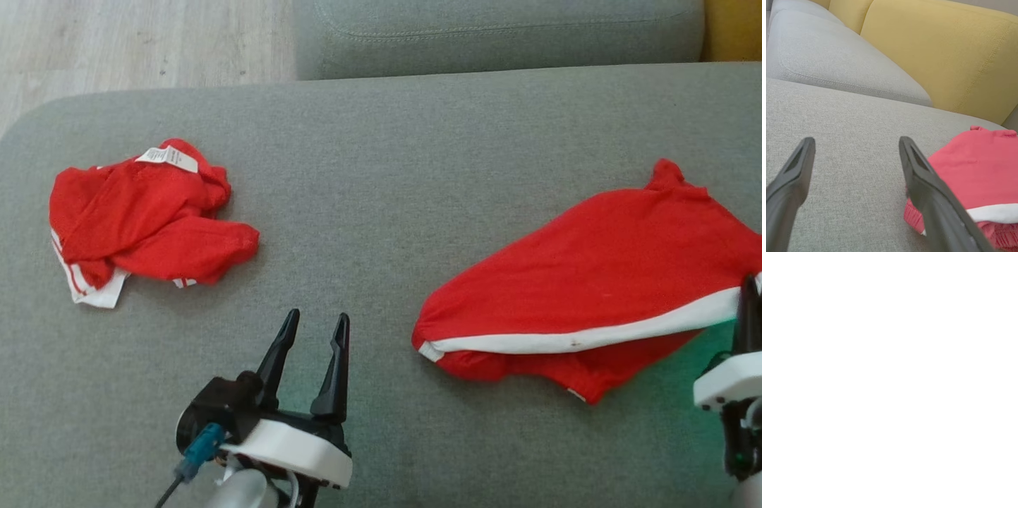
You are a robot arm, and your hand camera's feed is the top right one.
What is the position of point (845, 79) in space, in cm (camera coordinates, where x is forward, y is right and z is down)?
(59.8, -13.3, -13.5)

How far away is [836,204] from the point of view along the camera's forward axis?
0.185 metres

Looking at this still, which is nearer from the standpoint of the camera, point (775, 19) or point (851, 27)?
point (775, 19)

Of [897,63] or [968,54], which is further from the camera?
[897,63]

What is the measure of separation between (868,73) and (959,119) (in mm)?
308

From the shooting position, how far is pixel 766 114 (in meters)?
0.245

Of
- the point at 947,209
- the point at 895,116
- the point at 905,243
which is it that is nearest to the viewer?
the point at 947,209

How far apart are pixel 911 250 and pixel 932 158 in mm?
133

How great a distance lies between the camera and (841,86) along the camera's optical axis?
589mm

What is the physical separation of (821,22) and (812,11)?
0.509m

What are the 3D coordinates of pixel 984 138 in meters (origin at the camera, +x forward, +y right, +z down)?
(0.360, 0.145, 0.020)

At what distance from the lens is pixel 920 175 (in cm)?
8.3

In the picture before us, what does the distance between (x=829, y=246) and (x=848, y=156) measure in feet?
0.345

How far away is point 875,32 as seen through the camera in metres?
1.372

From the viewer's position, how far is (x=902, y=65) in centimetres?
107.1

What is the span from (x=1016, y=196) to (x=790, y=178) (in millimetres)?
239

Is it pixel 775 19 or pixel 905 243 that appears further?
pixel 775 19

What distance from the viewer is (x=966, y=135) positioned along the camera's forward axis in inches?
14.07

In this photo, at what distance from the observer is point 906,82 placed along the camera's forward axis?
2.551ft

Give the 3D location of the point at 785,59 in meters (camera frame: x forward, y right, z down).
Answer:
(0.560, -0.302, -0.192)

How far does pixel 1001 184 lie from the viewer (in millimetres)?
257

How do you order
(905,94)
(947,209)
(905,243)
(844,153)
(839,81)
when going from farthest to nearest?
(905,94), (839,81), (844,153), (905,243), (947,209)

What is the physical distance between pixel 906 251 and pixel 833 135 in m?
0.154
